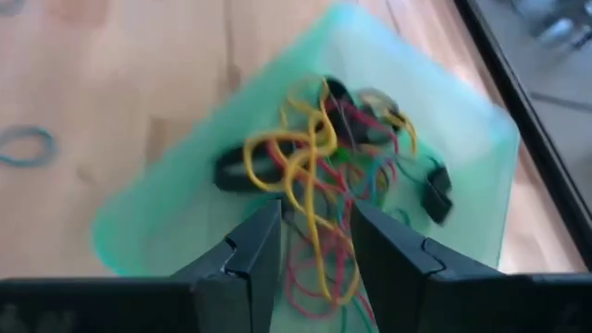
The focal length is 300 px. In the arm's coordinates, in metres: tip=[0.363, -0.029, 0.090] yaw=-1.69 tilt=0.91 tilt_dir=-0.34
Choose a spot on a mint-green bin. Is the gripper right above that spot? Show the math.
Mint-green bin: at (169, 216)
Going straight down, the gripper lands at: (267, 268)
Error right in the picture ~ -0.066 m
Error up in the picture ~ 0.027 m
Picture right, in the arm's axes = (cos(yaw), sin(yaw)) = (cos(-1.69), sin(-1.69)) = (-0.119, -0.993)
Picture up, in the arm's axes = (-sin(yaw), cos(yaw)) = (0.993, -0.119)
Move = error right * picture right + error up * picture up = -0.066 * (-0.119, -0.993) + 0.027 * (0.993, -0.119) = (0.035, 0.062) m
Goal = tip + move = (0.363, -0.029) + (0.035, 0.062) = (0.398, 0.033) m
Length of the move = sqrt(0.035**2 + 0.062**2) = 0.071 m
Lined up (within 0.02 m)? 0.071 >= 0.02, so no
